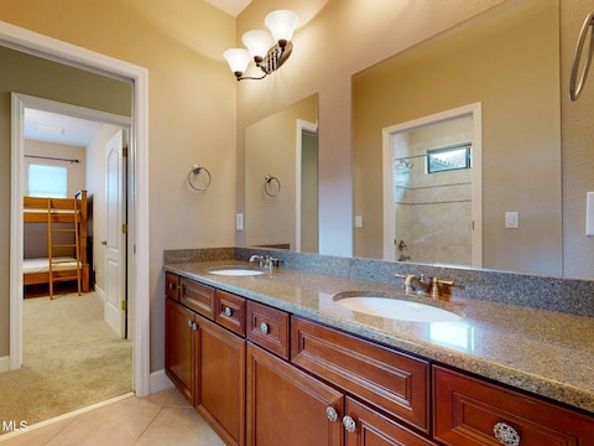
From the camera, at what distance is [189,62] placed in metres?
2.18

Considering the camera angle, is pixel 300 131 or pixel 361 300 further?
pixel 300 131

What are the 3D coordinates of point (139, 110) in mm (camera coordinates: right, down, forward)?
(-1045, -738, 1941)

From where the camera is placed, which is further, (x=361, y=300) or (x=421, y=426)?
(x=361, y=300)

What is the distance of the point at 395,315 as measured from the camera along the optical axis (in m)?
1.20

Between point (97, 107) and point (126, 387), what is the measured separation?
7.94 feet

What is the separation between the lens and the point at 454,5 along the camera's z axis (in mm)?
1253

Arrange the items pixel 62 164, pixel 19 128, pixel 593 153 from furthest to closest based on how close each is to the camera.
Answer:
pixel 62 164, pixel 19 128, pixel 593 153

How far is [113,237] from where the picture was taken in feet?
10.1

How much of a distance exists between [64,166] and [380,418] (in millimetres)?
7066

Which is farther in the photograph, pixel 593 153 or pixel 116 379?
pixel 116 379

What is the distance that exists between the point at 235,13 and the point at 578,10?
2.19m

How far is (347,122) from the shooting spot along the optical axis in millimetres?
1656

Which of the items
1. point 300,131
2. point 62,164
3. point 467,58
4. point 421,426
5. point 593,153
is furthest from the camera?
point 62,164

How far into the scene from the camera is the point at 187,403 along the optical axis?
191cm

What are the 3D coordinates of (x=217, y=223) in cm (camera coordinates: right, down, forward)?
(-64, 0, 236)

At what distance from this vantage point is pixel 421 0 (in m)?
1.35

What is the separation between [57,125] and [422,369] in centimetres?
586

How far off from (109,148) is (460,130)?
3.44 meters

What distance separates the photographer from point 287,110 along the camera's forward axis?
2040 mm

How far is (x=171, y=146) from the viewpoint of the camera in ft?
6.88

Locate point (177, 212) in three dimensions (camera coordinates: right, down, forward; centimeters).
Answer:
(-87, -8, 214)

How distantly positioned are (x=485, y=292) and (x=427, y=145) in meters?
0.65
